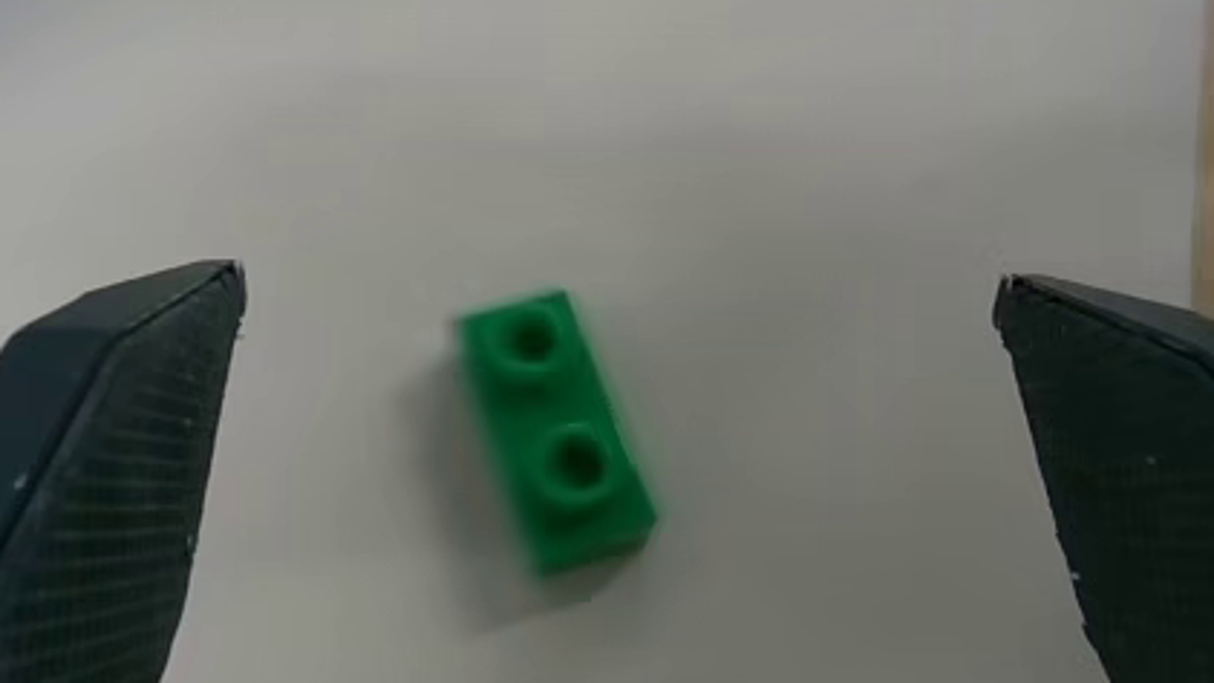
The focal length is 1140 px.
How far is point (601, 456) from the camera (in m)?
0.14
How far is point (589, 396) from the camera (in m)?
0.14
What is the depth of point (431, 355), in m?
0.14
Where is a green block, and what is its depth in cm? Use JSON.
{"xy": [566, 471], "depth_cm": 13.6}
